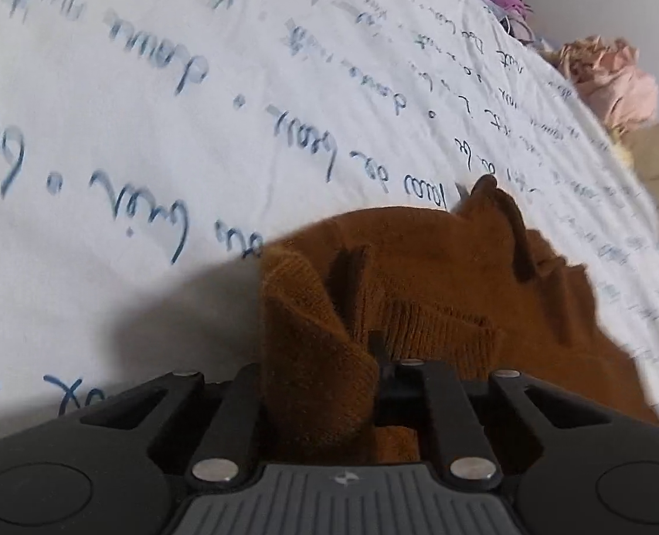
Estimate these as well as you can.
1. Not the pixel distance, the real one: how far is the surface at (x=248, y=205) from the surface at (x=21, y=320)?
89 mm.
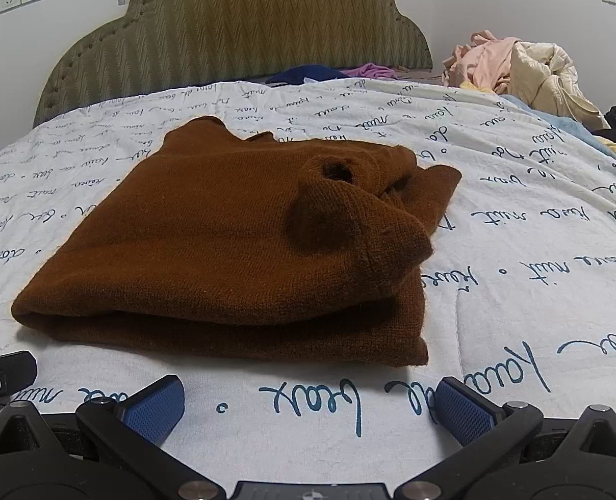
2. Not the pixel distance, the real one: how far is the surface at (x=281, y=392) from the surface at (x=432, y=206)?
146 mm.
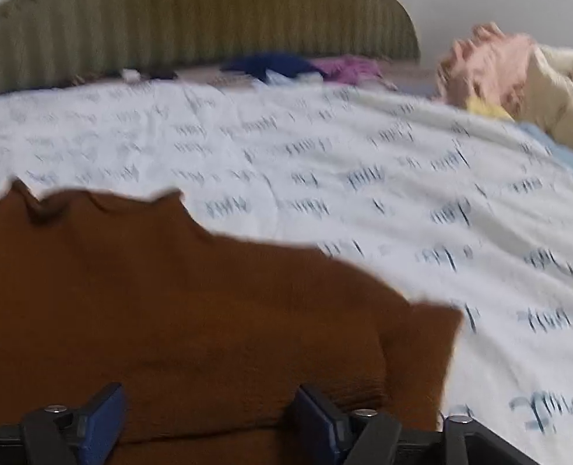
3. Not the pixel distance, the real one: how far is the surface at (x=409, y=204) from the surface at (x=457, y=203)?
40 mm.
